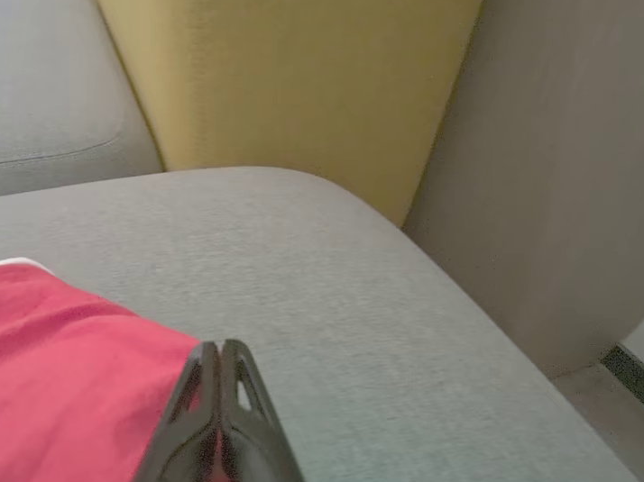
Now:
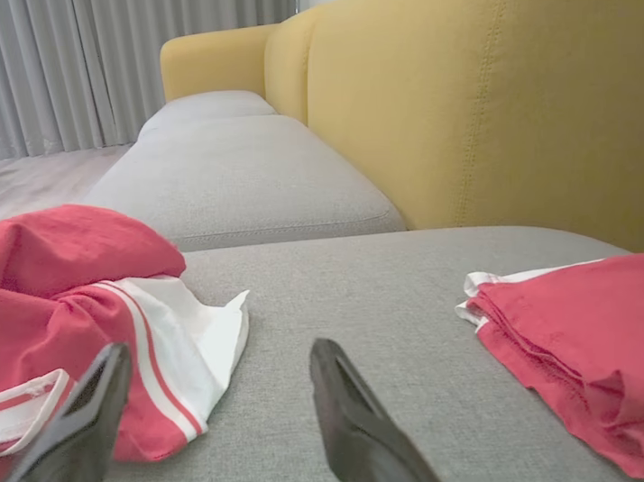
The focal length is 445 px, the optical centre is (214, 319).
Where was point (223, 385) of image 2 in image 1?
out of view
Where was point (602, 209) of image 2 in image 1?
[365, 131]
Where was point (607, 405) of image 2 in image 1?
out of view
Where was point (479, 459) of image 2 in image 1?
out of view
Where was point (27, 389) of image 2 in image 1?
out of view
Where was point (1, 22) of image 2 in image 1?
out of view
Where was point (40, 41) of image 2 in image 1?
out of view
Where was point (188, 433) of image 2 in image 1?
out of view
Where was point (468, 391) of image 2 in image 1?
out of view
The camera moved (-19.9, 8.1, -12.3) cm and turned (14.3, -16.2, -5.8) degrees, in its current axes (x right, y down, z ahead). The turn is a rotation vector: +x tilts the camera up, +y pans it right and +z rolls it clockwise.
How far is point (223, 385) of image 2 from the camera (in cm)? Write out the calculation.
Same point in image 1: out of view, so can't triangulate
Estimated depth ≈ 25.5 cm
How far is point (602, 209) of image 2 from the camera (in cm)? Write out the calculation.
Same point in image 1: (365, 131)
Lens distortion: too large to triangulate
Estimated depth ≈ 55.9 cm
